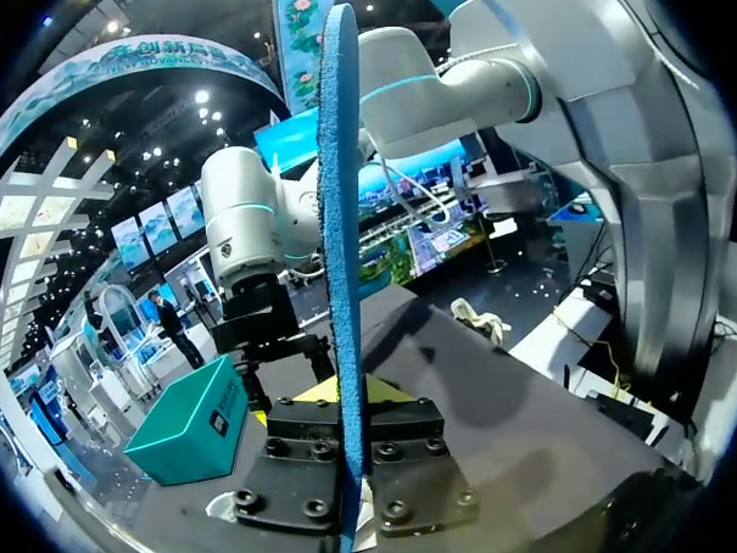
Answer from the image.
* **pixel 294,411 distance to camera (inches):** 3
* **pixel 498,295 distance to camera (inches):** 74
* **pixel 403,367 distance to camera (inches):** 20
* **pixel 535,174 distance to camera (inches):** 65
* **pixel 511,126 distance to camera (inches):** 15
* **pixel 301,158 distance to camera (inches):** 78
